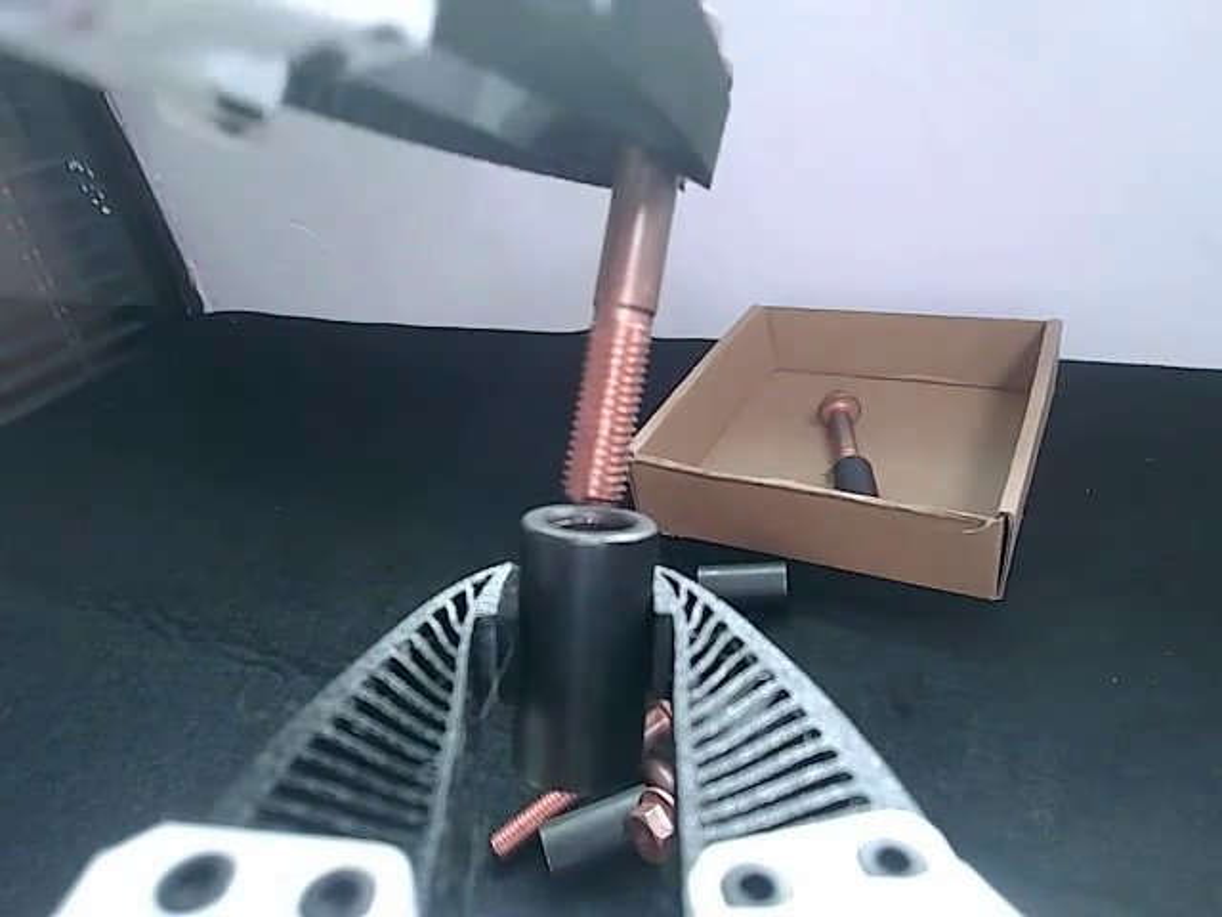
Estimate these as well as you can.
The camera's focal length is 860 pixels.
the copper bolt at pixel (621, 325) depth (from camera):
119 mm
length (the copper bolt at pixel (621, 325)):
47 mm
